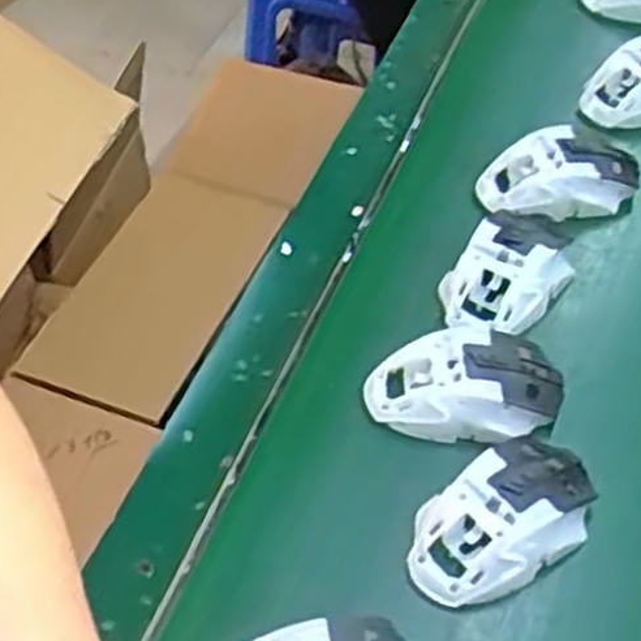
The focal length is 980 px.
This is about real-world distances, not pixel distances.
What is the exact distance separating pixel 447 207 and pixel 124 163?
34.06 inches

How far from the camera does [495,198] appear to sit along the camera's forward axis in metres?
0.69

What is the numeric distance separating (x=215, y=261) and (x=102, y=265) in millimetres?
176

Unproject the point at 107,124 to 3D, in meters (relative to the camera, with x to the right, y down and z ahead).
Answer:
(-0.221, -0.203, 1.017)

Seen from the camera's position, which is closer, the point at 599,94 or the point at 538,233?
the point at 538,233

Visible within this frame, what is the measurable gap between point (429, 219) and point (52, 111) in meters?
0.50

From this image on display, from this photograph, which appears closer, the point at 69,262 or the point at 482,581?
the point at 482,581

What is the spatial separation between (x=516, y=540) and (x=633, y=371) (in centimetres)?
19.4

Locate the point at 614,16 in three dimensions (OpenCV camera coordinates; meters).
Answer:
(0.245, -0.254, 0.828)

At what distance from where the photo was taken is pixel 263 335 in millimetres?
632

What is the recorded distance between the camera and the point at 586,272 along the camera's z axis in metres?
0.66

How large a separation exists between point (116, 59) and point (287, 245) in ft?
4.43

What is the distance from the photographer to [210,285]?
126.4cm

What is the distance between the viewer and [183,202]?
1225 mm

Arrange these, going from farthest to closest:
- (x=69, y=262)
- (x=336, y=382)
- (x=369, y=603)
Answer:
(x=69, y=262)
(x=336, y=382)
(x=369, y=603)

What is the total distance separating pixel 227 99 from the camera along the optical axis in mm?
1201

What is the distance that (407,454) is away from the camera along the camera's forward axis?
0.58 metres

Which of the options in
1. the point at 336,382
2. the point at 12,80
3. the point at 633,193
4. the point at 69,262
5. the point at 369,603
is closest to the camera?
the point at 369,603

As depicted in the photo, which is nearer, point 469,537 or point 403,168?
point 469,537

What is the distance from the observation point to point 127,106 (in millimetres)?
1033

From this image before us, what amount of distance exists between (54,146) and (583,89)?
527 millimetres

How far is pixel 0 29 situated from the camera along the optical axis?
41.12 inches

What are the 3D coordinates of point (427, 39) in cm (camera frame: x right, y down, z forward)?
(9.0, -23.4, 82.4)
